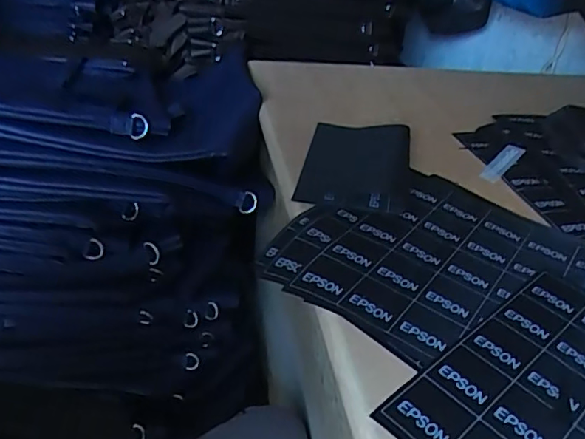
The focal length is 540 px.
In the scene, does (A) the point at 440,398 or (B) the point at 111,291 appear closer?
(A) the point at 440,398

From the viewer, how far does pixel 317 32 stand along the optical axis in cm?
101.5

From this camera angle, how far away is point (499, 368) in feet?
1.095

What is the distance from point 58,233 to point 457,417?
0.469m

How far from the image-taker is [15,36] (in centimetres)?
125.1

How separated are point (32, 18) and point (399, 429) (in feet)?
4.105

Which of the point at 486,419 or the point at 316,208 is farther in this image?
the point at 316,208

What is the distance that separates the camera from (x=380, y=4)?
989 mm

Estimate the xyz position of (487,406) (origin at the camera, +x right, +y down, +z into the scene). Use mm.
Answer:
(114, 110, 308)

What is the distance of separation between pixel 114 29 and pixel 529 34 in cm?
93.6

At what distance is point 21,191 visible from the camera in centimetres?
59.7

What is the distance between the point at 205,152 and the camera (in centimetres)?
61.6

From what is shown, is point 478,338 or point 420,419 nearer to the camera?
point 420,419

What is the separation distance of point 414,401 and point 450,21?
1.108 metres

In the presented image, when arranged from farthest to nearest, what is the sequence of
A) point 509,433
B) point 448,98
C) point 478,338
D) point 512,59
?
point 512,59, point 448,98, point 478,338, point 509,433

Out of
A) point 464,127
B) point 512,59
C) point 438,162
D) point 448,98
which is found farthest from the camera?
point 512,59

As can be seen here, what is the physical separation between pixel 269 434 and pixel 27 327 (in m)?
0.330

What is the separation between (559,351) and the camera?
0.348 meters

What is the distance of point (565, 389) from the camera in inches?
12.61

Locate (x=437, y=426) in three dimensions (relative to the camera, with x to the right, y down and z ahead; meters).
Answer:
(0.081, 0.116, 0.295)

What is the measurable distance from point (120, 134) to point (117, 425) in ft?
1.211

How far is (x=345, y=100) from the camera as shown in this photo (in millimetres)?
663

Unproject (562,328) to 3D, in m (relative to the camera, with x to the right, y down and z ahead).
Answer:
(0.189, 0.076, 0.365)
